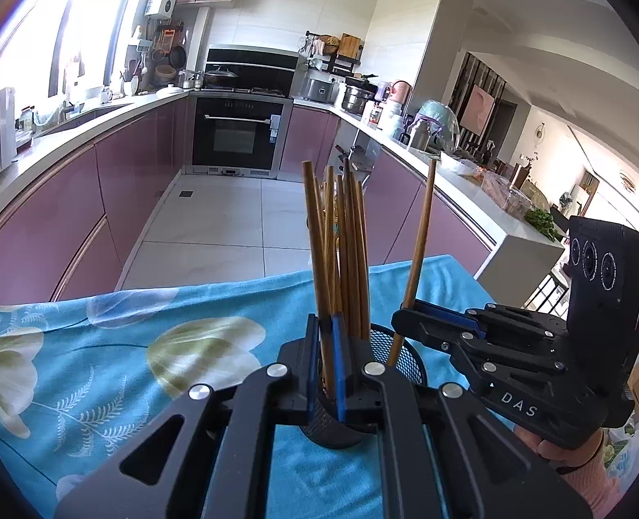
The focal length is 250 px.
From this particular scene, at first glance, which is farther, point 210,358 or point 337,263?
point 210,358

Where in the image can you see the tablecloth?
(117, 361)

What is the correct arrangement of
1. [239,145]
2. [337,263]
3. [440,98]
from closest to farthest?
1. [337,263]
2. [440,98]
3. [239,145]

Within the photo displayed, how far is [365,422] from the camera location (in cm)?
6.8

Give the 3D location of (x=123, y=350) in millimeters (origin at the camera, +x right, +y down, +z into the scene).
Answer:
(-210, 97, 196)

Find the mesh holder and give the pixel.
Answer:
(407, 363)

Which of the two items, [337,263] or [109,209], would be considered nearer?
[337,263]

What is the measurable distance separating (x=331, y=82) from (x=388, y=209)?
193.4 centimetres

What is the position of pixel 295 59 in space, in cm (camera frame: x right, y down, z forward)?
(-24.5, -196.5, 190.2)

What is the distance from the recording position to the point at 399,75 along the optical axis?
144.6 centimetres

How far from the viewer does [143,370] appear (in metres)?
0.191

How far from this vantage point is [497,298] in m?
0.731

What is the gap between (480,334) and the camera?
5.21 inches

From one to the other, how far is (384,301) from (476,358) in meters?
0.253

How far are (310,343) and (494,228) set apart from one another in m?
0.678

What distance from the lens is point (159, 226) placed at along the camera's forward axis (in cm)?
142.1

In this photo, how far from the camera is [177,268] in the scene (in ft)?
4.005

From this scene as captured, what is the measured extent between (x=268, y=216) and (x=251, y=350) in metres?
1.652

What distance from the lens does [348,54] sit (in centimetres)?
197.2
